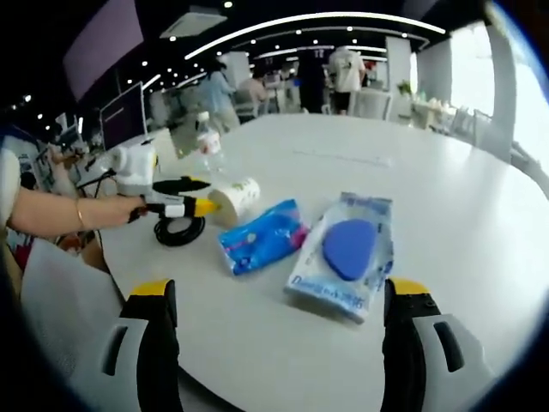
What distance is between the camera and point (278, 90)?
10.538 ft

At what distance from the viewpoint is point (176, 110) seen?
4.37 m

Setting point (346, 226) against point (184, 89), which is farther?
point (184, 89)

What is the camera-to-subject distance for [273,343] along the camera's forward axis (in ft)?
0.51

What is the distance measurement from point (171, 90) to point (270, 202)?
5.85 m

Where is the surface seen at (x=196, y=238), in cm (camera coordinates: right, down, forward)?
(-14.6, 6.4, 30.0)

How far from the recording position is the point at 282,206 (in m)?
0.27

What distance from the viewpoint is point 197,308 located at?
0.637 feet

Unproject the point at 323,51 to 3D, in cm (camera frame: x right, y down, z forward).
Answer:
(73.9, -244.8, 211.2)

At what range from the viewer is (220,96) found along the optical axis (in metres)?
2.29

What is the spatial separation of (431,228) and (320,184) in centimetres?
25.0

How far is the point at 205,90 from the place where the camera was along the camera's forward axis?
2248 millimetres

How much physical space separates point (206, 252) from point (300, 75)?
2.74 metres

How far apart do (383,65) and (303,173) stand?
18.305ft

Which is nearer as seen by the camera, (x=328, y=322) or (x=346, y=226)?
(x=328, y=322)

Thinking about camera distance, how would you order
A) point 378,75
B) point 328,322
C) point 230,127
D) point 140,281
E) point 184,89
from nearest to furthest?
point 328,322 → point 140,281 → point 230,127 → point 378,75 → point 184,89

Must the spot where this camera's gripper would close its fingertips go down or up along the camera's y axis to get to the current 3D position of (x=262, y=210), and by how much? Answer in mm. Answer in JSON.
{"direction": "up", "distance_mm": 40}

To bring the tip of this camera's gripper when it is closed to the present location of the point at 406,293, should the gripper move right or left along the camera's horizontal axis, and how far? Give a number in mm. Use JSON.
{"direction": "right", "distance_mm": 59}

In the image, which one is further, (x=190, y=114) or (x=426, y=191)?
(x=190, y=114)

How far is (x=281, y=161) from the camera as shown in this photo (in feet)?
1.64

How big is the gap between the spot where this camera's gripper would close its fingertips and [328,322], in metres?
0.10

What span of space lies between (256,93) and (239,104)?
0.34 metres

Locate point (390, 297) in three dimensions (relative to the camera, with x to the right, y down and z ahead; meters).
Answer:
(0.064, 0.054, 0.078)

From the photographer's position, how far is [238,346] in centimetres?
15.4

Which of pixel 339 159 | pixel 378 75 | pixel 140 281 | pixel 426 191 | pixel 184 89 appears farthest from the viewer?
pixel 184 89

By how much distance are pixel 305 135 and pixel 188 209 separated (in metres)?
0.55

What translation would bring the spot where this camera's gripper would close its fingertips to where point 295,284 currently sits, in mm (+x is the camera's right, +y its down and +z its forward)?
(8, 37, 62)
